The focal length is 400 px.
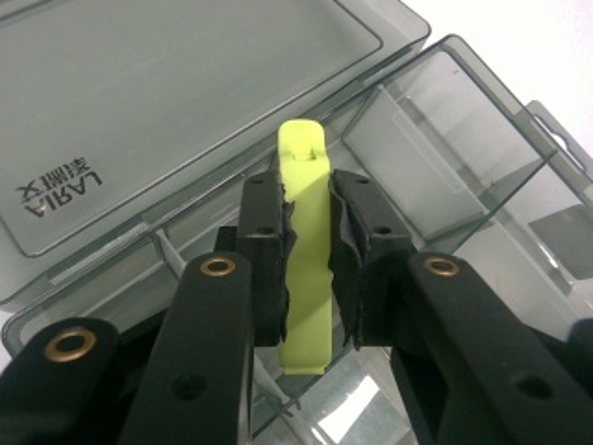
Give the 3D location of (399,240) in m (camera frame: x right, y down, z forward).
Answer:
(0.020, 0.003, 0.080)

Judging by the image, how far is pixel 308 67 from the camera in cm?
19.1

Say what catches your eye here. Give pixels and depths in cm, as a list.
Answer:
- box dividers (443, 167): 15.1 cm

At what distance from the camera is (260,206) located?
0.088m

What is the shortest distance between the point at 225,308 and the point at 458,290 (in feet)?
0.132

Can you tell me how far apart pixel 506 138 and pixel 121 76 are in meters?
0.168

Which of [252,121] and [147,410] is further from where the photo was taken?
[252,121]

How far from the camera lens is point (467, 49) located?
0.573ft

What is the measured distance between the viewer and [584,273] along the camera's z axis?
0.614 ft

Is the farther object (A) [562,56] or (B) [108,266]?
(A) [562,56]

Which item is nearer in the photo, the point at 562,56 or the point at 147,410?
the point at 147,410

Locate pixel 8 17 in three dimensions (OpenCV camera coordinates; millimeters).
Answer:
(-124, -88, 166)

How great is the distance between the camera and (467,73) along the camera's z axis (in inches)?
6.88

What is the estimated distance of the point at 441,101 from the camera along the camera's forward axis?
7.55 inches

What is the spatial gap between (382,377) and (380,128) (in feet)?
0.328

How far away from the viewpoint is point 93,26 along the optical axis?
6.87 inches

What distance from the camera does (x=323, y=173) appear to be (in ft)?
0.325

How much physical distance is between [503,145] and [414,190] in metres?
0.047
